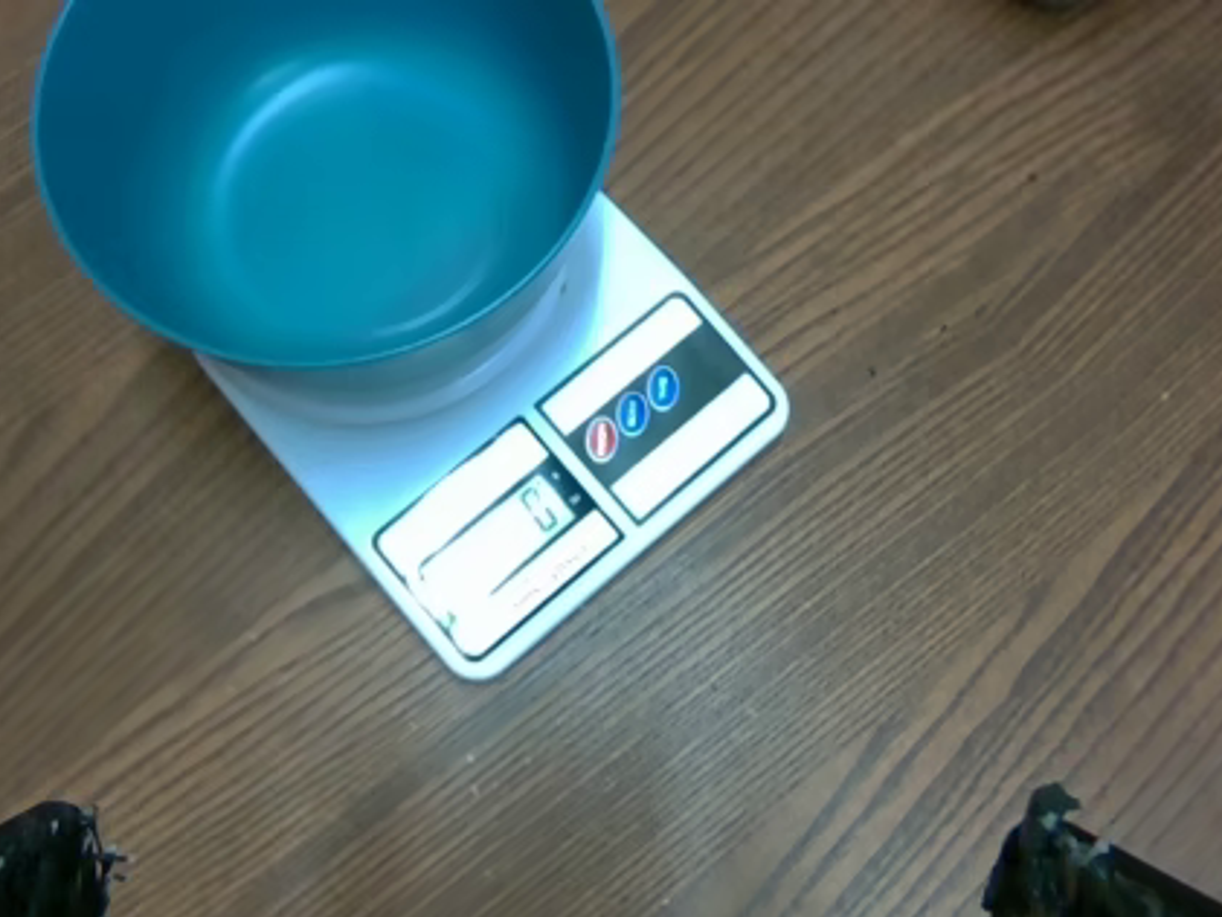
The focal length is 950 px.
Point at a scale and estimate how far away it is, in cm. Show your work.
Pixel: (503, 459)
Edges: (336, 527), (667, 257)
Span in the image = sqrt((667 - 336)^2 + (527 - 257)^2) = 427 px
Actual span: about 15.3 cm
Distance from the camera = focal length * actual span / span in the image = 950 * 15.3 / 427 = 34.0 cm
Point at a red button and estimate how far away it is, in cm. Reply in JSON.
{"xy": [599, 436], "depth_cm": 33.1}
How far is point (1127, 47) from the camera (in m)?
0.387
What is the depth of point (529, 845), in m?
0.320
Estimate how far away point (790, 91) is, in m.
0.385
